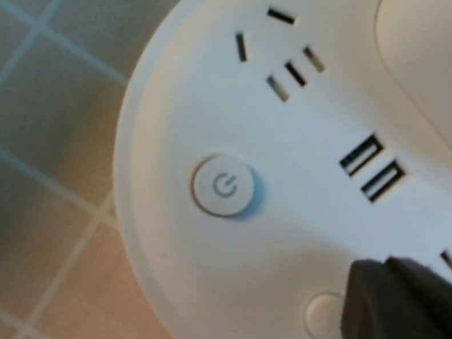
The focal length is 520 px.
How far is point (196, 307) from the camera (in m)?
0.126
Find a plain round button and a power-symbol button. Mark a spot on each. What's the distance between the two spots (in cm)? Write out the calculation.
Plain round button: pixel (322, 316), depth ≈ 12.6 cm
Power-symbol button: pixel (224, 185), depth ≈ 12.6 cm
Difference across the image ≈ 4.0 cm
Depth difference = 12.6 − 12.6 = 0.0 cm
Straight-line distance = √(difference across the image² + depth difference²) = √(4.0² + 0.0²) = 4.0 cm
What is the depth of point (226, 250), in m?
0.126
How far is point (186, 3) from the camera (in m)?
0.138
